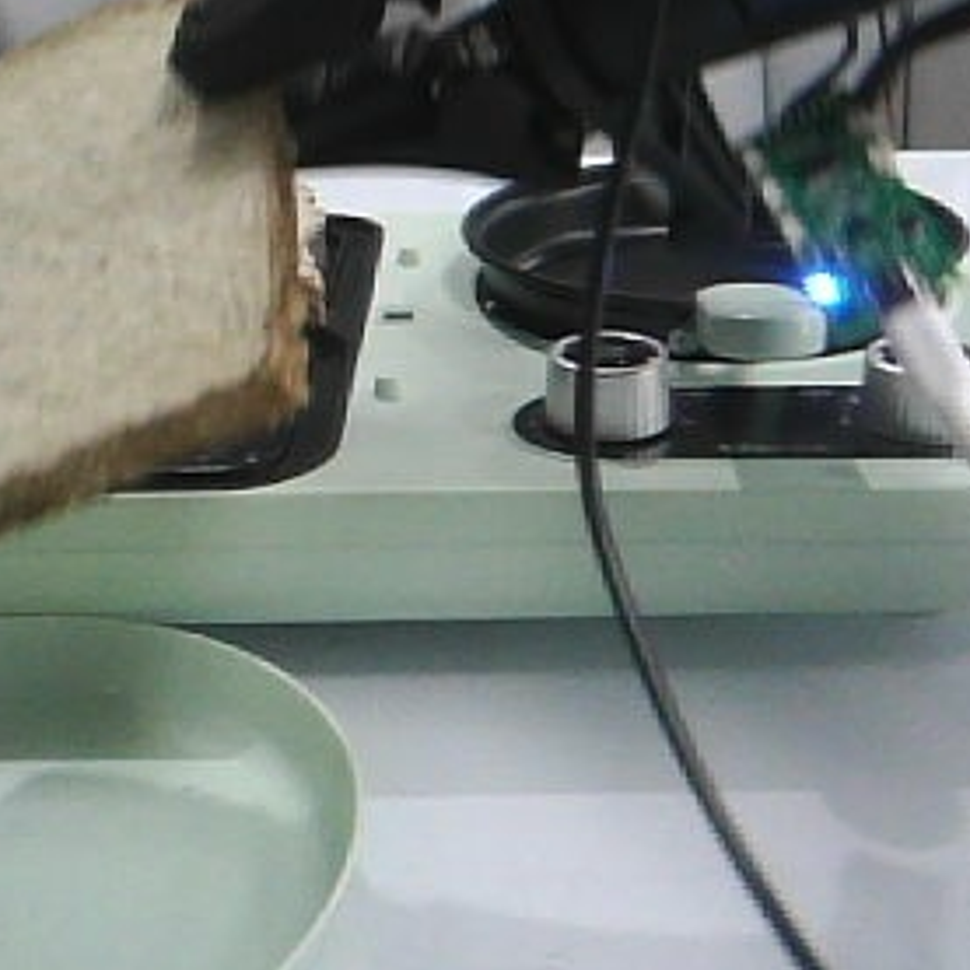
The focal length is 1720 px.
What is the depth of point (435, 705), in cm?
44.8
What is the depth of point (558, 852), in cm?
39.0
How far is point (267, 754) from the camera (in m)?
0.406
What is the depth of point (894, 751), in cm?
42.6
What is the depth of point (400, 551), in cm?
42.8
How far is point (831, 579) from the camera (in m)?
0.432
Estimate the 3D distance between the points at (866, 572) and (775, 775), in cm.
5.6
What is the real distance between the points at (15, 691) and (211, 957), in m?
0.119
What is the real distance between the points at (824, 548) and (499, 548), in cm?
8.1
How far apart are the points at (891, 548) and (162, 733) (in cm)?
18.5
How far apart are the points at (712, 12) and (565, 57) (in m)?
0.029
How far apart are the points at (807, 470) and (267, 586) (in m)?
0.138
